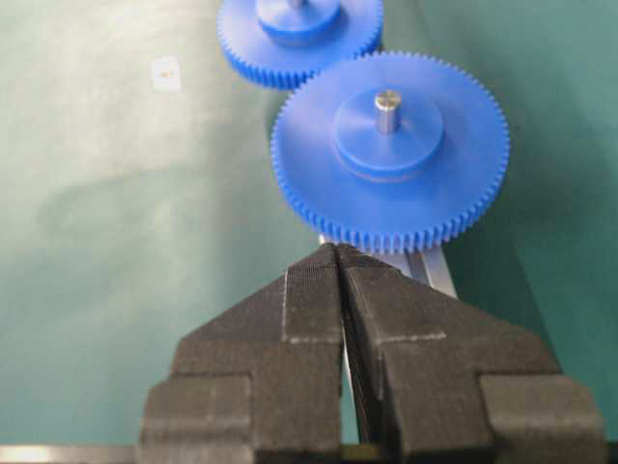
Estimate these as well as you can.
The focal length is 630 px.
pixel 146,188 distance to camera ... 0.390 metres
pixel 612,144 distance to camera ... 0.368 metres
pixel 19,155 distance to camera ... 0.416 metres
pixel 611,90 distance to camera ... 0.387 metres
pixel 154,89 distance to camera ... 0.431 metres
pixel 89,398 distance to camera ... 0.326 metres
